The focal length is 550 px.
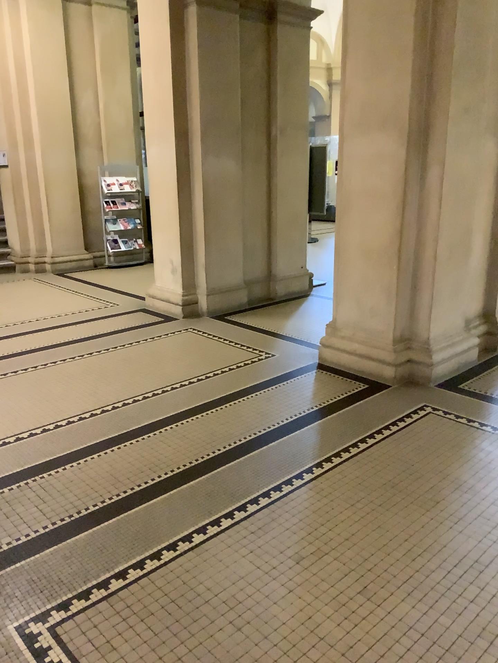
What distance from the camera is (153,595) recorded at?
6.68ft

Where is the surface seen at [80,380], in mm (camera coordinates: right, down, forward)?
(-1260, 426, 4145)

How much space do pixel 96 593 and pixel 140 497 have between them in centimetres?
64

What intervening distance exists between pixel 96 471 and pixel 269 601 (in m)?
1.27

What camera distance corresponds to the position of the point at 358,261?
412 cm

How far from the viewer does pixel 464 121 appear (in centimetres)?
383

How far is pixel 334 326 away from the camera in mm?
4449

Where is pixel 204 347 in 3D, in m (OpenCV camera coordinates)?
(-0.38, 0.20, 4.88)

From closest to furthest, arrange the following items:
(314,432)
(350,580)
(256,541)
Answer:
1. (350,580)
2. (256,541)
3. (314,432)

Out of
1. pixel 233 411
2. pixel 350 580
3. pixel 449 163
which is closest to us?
pixel 350 580

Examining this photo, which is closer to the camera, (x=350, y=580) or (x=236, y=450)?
(x=350, y=580)

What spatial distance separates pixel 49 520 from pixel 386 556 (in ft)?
4.84

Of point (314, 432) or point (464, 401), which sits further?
point (464, 401)

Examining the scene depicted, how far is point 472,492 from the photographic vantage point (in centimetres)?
266

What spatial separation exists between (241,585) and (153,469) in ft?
3.28

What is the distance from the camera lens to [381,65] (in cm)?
369

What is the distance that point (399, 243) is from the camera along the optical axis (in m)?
3.98

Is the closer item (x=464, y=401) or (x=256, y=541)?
(x=256, y=541)

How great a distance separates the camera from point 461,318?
4.26 metres

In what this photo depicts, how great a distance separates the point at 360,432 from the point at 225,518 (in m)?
1.14

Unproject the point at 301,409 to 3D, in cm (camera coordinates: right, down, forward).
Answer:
(35, 56, 364)

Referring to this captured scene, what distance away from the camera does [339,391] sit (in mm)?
3938

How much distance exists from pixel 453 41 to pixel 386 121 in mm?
669
